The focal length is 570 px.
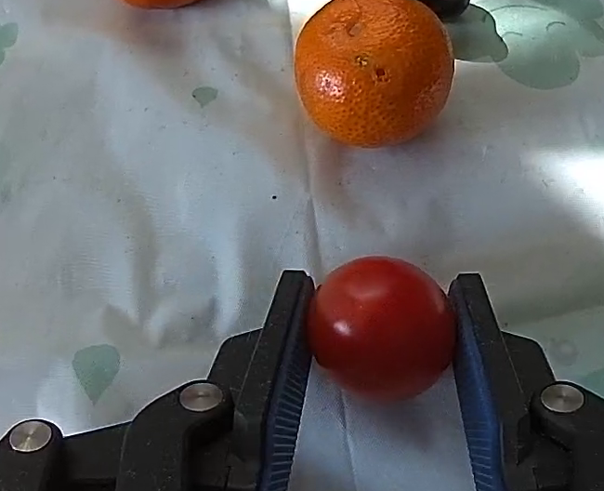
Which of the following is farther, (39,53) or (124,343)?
(39,53)

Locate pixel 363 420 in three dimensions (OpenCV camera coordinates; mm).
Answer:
(12, 39, 121)

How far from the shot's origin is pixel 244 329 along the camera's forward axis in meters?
0.13

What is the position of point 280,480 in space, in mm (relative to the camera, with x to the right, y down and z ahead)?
(-4, 36, 82)

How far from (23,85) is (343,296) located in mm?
135

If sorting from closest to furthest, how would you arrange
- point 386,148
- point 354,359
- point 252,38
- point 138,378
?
point 354,359, point 138,378, point 386,148, point 252,38

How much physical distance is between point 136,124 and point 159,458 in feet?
0.36

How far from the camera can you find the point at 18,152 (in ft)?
0.52

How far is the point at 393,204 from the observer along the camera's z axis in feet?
0.47

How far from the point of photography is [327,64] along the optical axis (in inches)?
5.09

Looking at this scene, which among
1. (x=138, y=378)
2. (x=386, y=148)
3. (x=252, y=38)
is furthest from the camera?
(x=252, y=38)

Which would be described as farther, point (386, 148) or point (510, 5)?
point (510, 5)

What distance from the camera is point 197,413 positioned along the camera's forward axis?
3.20 inches

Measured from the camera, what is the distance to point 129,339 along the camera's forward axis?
132 mm

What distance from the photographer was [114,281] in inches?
5.47

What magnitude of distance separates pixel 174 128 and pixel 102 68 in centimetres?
3.9

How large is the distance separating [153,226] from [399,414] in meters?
0.08

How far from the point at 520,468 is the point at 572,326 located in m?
0.07

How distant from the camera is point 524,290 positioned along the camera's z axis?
0.13 m

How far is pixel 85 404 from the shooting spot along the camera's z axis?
0.13 metres

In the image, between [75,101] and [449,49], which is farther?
[75,101]

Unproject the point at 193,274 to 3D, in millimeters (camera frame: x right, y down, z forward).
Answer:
(-26, 8, 139)

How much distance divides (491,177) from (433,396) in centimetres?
6.0
